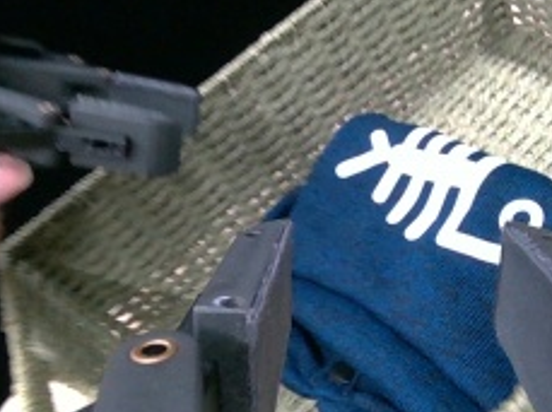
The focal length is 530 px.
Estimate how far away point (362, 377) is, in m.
0.239
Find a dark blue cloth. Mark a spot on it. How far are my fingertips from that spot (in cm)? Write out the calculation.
Where the fingertips would meet: at (385, 252), depth ≈ 11.2 cm
Dark blue cloth: at (398, 365), depth ≈ 22.8 cm
Ahead = object depth − fingertip depth = 22.8 − 11.2 = 11.6 cm
Right of the fingertips ≈ 1.5 cm
Down from the fingertips ≈ 5.6 cm
Straight-line distance = √(ahead² + right² + down²) = √(11.6² + 1.5² + 5.6²) = 13.0 cm
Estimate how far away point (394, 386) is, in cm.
22.4
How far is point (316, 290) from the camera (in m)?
0.271
